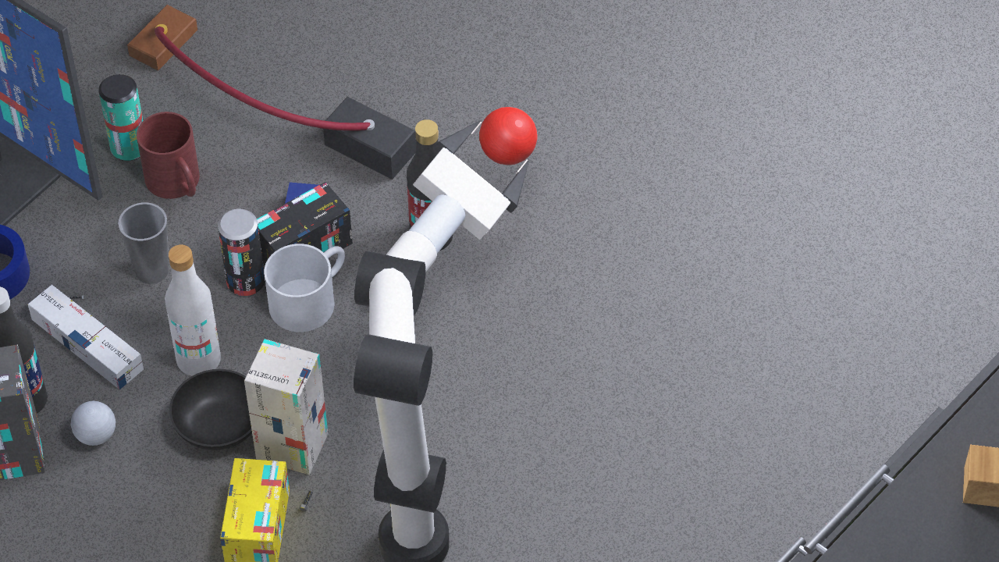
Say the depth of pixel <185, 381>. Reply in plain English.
Its depth is about 3.34 metres.
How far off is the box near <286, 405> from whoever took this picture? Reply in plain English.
The depth is 3.18 metres.
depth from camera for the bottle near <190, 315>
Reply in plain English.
Somewhere near 3.28 metres.
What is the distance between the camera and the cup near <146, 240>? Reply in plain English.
I'd say 3.39 metres.
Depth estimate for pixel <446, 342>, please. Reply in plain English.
It's about 3.42 metres away.
